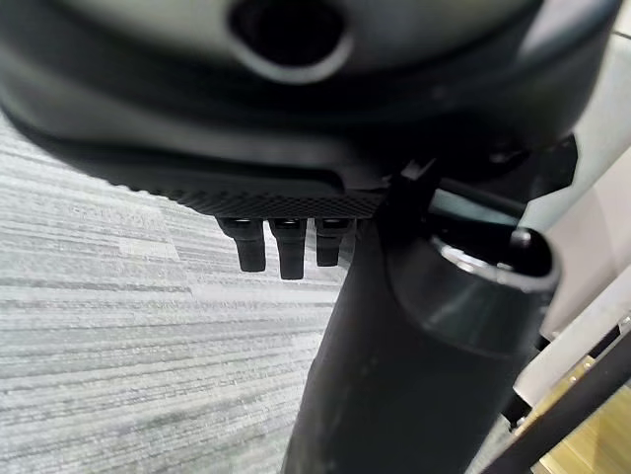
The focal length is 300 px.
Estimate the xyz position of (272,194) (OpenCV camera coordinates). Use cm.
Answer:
(-1.3, -1.3, 7.0)

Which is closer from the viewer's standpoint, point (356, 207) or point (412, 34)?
point (412, 34)

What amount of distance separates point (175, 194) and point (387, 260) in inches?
2.11

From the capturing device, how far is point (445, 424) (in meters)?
0.064

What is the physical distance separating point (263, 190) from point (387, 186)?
0.090ft

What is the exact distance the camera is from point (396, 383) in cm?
6.4

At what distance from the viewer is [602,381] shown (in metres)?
0.263

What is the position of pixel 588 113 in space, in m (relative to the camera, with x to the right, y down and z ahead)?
(0.541, -0.285, 0.622)

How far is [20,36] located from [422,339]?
0.077 m

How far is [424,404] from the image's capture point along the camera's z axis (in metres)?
0.063

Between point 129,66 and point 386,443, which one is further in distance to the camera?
point 386,443

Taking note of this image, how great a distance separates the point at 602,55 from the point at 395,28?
0.036 m

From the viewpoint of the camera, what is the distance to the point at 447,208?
60mm

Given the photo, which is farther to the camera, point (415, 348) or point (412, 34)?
point (415, 348)

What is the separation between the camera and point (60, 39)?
38mm

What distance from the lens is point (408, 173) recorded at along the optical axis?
0.059 meters

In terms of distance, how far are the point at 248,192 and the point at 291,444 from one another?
0.079 meters

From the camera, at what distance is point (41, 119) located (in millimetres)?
48

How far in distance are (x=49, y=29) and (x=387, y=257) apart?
6.1 centimetres

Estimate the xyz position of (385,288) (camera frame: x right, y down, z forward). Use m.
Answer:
(0.012, 0.008, 0.061)

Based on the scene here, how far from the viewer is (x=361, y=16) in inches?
1.46
